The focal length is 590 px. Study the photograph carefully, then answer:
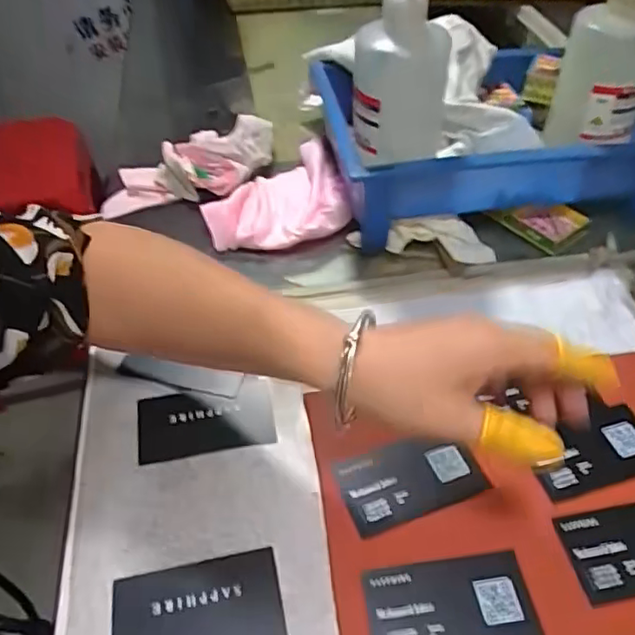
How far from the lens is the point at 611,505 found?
35.7 cm

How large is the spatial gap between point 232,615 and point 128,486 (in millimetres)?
104

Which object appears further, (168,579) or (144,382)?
(144,382)

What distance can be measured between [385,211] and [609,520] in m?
0.29

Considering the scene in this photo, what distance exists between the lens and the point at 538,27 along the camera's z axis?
0.90 meters

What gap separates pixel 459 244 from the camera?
52.6 centimetres

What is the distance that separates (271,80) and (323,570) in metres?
0.67

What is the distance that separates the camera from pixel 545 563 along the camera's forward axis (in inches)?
13.14

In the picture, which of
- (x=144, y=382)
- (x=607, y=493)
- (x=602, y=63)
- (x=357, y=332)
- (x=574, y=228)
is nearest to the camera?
(x=357, y=332)

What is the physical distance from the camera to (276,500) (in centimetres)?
36.7

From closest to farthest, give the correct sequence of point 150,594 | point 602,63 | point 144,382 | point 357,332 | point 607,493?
point 357,332 < point 150,594 < point 607,493 < point 144,382 < point 602,63

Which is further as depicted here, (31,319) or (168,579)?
(168,579)

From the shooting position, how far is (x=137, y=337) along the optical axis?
0.35 m

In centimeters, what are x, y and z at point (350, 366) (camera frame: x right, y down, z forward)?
(1.6, 2.4, 29.3)

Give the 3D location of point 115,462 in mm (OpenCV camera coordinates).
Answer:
(-128, 92, 384)

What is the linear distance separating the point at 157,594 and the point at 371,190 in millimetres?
332

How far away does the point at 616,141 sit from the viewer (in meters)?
0.49

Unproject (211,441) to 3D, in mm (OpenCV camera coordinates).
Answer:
(-69, 81, 394)

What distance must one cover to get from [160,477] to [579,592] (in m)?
0.25

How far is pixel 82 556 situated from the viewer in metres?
0.34

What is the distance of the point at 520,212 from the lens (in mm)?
553

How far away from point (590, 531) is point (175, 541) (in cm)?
24.0

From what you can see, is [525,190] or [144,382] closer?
[144,382]
